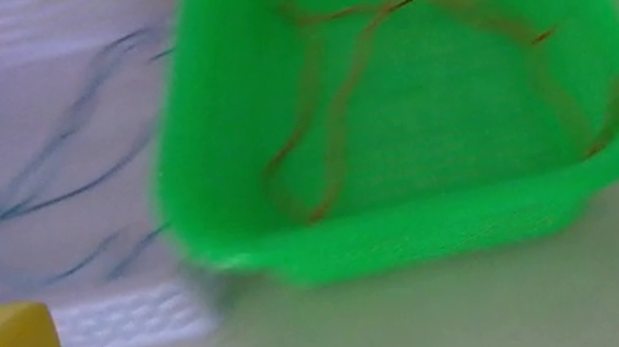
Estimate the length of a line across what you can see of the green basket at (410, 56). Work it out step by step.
Real size ≈ 25.9 cm
Opposite edges: (168, 102), (617, 3)
Apparent size = √((617 − 168)² + (102 − 3)²) = 460 px
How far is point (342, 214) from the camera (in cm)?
41.4
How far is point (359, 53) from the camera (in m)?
0.513
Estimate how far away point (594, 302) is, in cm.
35.2
